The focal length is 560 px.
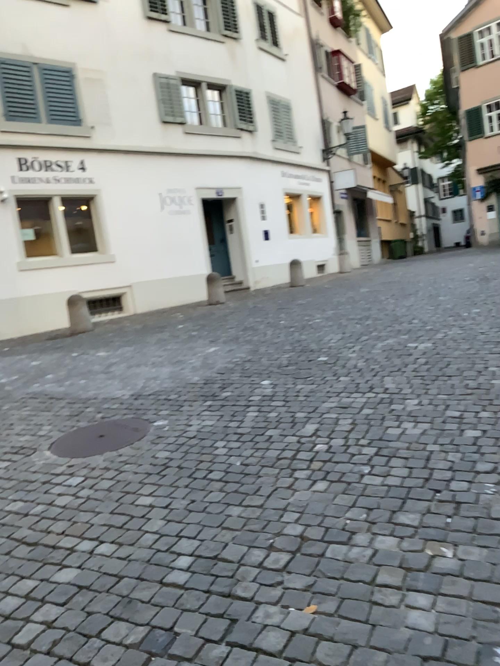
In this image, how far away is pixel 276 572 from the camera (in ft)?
7.24

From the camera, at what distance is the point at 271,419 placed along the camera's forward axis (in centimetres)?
402

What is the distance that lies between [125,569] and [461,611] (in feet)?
4.44

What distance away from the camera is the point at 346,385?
4492 millimetres

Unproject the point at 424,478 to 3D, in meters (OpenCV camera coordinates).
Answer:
(0.87, 0.76, 2.76)

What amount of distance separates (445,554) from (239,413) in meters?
2.26

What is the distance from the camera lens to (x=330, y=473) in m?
3.00

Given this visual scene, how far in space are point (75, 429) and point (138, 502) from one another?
1613 millimetres

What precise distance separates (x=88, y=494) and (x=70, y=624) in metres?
1.14

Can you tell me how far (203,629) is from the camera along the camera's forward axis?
1935 millimetres

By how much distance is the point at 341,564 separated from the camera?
2191 millimetres

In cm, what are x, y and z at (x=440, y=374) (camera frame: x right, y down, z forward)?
(148, 38, 432)

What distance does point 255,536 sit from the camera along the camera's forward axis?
2496mm

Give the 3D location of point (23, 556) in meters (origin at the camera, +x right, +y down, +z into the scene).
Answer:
(-1.06, 1.09, 2.64)

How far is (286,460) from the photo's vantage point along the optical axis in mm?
3260

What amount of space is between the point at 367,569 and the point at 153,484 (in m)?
1.47

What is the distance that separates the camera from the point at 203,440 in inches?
150
